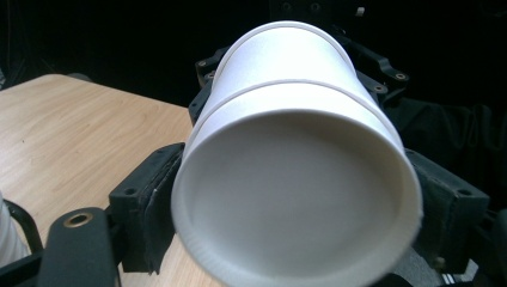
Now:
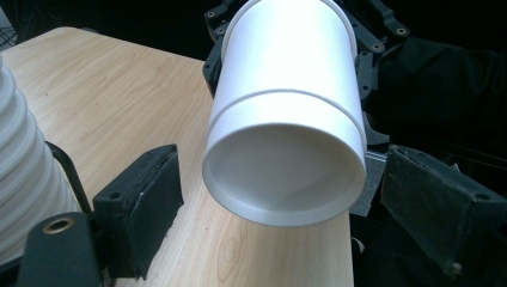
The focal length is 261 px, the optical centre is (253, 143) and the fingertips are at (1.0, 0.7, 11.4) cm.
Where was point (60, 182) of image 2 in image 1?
[16, 246]
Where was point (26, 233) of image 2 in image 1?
out of view
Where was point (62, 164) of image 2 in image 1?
[22, 224]
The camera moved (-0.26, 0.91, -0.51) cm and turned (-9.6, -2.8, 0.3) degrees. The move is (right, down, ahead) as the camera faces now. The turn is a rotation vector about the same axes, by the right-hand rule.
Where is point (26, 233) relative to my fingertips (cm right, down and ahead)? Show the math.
In image 1: out of view, so can't triangulate
Estimated depth ~ 12.9 cm
Right of the camera ~ -11.4 cm
Down from the camera ~ 4.5 cm
Offset = (right, down, depth) - fingertips = (-11.4, 4.5, 12.9) - (1.0, 0.7, 11.4) = (-12.4, 3.8, 1.5) cm
Is that point where the fingertips would close? no
